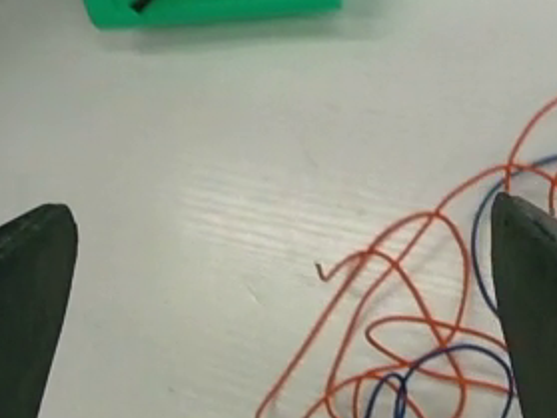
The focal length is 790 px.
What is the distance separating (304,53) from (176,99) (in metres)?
0.065

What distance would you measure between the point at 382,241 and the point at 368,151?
39mm

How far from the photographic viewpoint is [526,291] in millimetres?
126

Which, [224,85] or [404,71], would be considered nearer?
[404,71]

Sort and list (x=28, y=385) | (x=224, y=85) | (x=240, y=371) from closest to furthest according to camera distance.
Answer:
(x=28, y=385) → (x=240, y=371) → (x=224, y=85)

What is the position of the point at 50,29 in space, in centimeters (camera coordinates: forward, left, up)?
(40.7, 11.9, 9.4)

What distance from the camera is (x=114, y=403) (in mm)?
349

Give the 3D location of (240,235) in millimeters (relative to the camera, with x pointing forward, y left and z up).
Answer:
(345, 16, -10)

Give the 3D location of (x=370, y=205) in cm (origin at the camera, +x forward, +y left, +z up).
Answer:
(32.7, -3.8, 0.2)

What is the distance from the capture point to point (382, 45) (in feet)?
1.116

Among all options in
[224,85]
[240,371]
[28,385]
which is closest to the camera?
[28,385]

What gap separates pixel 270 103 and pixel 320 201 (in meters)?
0.052

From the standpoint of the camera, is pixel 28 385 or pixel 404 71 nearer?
pixel 28 385

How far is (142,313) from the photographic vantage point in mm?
353

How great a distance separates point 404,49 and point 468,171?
0.202ft

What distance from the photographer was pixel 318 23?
0.354 m

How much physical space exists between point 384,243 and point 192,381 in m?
0.098

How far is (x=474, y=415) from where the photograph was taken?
0.972 ft

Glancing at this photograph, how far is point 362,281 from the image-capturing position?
322 mm

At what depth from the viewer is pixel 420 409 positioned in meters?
0.304

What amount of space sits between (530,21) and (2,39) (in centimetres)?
27.0

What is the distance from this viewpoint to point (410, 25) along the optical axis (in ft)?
1.107
